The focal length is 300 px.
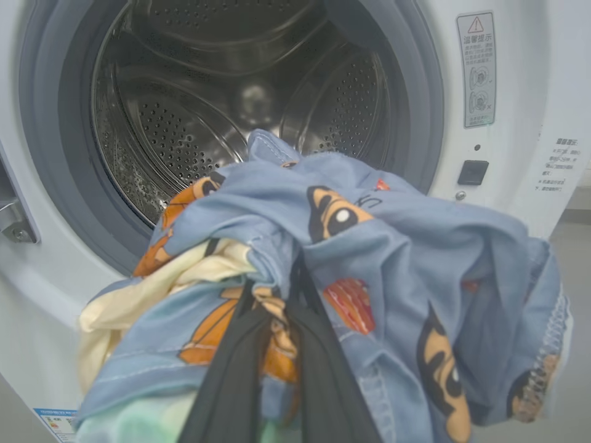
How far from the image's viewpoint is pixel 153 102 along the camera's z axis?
19.26 inches

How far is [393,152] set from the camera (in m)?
0.272

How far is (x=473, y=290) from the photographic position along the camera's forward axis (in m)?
0.107

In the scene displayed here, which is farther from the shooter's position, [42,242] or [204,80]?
[204,80]

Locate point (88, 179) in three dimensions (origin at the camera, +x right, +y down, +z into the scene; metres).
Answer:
(-0.177, -0.035, 0.252)

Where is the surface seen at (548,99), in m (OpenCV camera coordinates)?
(0.187, -0.090, 0.222)

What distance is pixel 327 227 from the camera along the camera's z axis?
0.092 meters

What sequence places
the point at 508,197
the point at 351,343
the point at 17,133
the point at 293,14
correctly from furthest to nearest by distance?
the point at 293,14 → the point at 508,197 → the point at 17,133 → the point at 351,343

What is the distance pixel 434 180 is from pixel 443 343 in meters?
0.207

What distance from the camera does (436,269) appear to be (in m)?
0.099

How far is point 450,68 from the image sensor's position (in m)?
0.219

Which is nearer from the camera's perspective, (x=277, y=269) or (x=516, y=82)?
(x=277, y=269)

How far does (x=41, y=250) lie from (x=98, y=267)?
4.9 cm

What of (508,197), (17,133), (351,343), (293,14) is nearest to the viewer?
(351,343)

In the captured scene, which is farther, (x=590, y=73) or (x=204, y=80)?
(x=204, y=80)

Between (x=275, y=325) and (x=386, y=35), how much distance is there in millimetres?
208

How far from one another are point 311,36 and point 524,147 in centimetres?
37.1

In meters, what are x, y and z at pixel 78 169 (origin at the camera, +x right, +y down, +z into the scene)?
(-0.176, -0.042, 0.239)

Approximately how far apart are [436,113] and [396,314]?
0.197m

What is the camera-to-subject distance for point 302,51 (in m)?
0.492

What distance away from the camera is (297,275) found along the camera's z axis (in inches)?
3.75

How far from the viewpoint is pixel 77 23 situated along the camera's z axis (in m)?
0.177

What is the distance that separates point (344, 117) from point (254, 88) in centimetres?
16.3
